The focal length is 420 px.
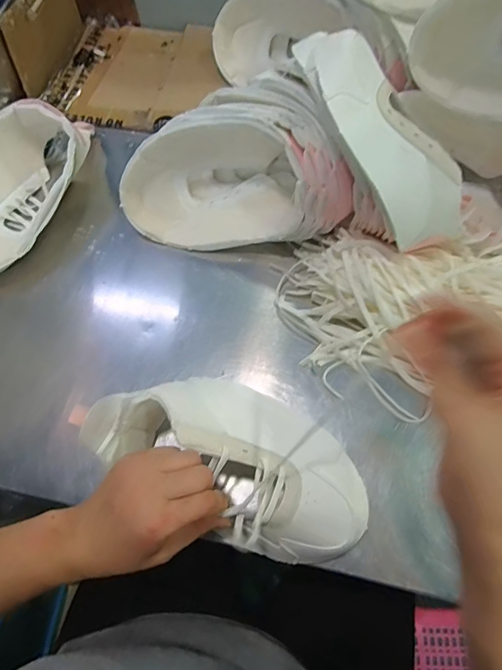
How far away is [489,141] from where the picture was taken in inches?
17.13

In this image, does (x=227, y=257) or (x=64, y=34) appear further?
(x=64, y=34)

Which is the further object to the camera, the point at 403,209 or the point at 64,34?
the point at 64,34

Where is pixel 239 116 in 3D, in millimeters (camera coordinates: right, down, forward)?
(-12, -227, 433)

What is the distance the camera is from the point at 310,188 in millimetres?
430

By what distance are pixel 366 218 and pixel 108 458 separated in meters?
0.346

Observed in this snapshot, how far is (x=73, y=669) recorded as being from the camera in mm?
232

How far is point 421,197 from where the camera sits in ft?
1.284

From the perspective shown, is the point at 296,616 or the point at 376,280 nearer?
the point at 376,280

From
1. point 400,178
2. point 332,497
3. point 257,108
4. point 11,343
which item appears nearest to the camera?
point 332,497

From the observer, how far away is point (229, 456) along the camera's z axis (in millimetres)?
345

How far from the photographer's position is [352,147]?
0.379m

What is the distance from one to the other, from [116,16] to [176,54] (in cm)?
13.8

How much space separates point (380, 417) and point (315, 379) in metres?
0.075

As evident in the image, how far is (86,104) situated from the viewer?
61.7 cm

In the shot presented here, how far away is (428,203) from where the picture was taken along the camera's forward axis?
39.2 cm

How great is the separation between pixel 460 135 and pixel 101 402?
1.509 ft

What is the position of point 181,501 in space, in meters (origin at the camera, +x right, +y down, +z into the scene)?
(-0.051, 0.122, 0.307)

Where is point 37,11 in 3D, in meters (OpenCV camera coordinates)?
(-0.304, -0.460, 0.595)

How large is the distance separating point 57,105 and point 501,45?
1.895 ft

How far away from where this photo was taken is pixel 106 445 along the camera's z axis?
357 millimetres

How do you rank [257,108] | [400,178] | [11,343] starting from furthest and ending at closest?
[11,343] > [257,108] > [400,178]

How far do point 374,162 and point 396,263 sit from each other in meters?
0.108
